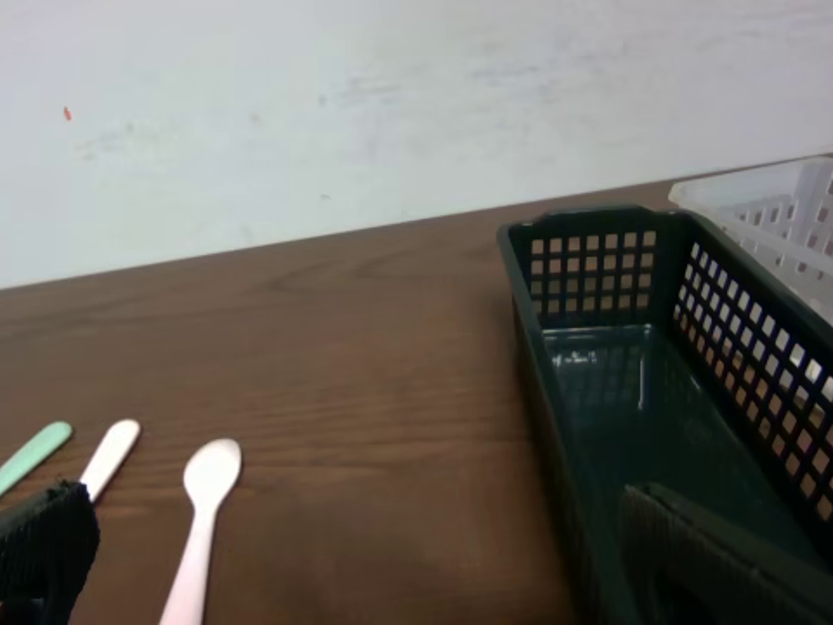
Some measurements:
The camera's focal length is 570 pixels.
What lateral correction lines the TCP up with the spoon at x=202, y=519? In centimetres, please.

I'd say 7.9 centimetres to the left.

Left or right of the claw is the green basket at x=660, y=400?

Pretty sure it's right.

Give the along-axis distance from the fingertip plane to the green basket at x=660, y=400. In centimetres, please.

Estimated 20.8 centimetres.

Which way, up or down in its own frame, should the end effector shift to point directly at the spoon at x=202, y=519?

In the gripper's frame, pointing straight at the spoon at x=202, y=519 requires the gripper to move down.

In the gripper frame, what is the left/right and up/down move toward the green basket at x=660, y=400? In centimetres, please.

It's 18.7 centimetres to the right and 12.2 centimetres down.

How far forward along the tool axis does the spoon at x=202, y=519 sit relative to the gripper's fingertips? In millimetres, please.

I'd say 154 millimetres.

